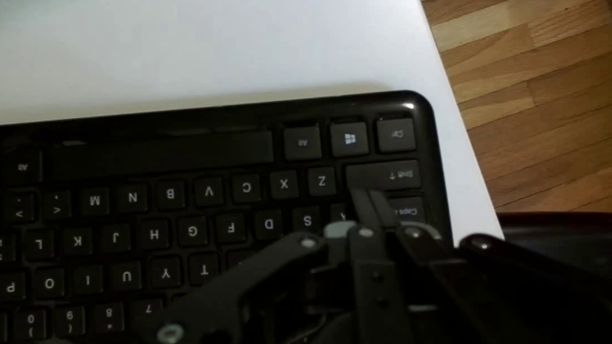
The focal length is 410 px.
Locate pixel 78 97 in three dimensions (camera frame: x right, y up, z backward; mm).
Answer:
(-125, 41, -222)

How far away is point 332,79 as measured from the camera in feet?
0.750

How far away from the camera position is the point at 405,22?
232 millimetres

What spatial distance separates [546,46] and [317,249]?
1.073 meters

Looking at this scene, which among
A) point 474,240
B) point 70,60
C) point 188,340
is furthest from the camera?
point 70,60

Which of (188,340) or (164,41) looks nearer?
(188,340)

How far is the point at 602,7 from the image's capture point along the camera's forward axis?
99.1 cm

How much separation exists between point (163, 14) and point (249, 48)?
0.052 meters

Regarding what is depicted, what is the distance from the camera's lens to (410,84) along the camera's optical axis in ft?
0.756

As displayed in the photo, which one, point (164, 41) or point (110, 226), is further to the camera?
point (164, 41)

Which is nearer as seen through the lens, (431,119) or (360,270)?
(360,270)

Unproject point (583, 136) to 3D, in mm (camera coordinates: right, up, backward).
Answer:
(643, 83, -986)

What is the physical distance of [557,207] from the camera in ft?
3.219

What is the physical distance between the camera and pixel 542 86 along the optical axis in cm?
98.1

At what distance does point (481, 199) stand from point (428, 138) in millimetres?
48

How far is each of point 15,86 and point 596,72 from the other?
1147 mm

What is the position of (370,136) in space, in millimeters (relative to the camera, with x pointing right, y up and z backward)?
(33, 18, -214)

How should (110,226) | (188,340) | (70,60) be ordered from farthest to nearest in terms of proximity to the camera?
(70,60) > (110,226) > (188,340)

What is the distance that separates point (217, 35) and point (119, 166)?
8.9cm

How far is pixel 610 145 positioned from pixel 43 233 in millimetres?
1153

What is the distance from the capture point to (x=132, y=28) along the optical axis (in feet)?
0.739

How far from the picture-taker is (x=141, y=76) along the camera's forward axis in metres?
0.224

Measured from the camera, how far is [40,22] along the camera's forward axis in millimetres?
223
